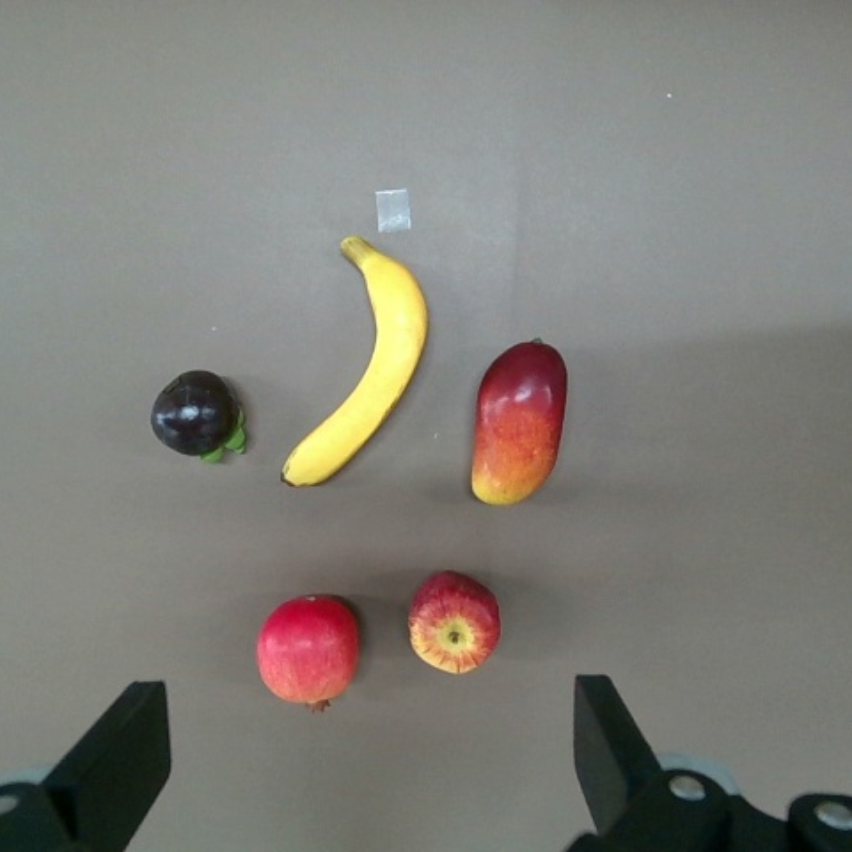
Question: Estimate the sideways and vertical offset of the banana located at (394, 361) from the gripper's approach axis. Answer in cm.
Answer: 0.8 left; 8.5 up

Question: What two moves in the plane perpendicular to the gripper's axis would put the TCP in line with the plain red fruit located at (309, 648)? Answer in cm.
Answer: 7.0 left; 12.3 down

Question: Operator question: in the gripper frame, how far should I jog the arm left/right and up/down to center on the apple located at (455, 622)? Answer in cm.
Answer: 3.6 right; 10.1 down

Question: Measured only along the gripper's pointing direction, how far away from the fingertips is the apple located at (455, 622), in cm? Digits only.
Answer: 32.1

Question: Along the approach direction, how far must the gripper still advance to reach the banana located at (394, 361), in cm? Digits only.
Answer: 33.7

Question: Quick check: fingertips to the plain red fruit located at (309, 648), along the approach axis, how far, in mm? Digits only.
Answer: 325

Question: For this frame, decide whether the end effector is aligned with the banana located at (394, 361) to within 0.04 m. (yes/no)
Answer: no

